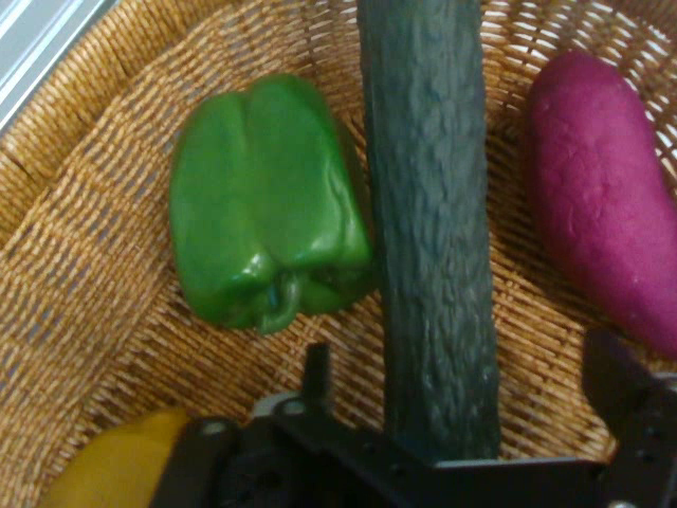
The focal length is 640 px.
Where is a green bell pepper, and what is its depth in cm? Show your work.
Location: (270, 200)
Endpoints: (240, 92), (291, 322)
Size in pixels = √((291 − 240)² + (322 − 92)²) = 236 px
Real size ≈ 8.0 cm
Distance = focal length × real size / size in pixels = 640 × 8.0 / 236 = 21.7 cm
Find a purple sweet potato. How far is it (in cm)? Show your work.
Location: (602, 191)
Endpoints: (555, 57), (648, 345)
Size in pixels = √((648 − 555)² + (345 − 57)²) = 303 px
Real size ≈ 10.8 cm
Distance = focal length × real size / size in pixels = 640 × 10.8 / 303 = 22.8 cm
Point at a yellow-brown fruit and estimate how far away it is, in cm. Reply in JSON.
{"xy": [116, 459], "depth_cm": 19.6}
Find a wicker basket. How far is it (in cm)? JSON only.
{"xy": [94, 276], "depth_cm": 24.6}
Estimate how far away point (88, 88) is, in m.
0.22
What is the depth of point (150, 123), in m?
0.24
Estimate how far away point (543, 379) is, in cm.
24.0
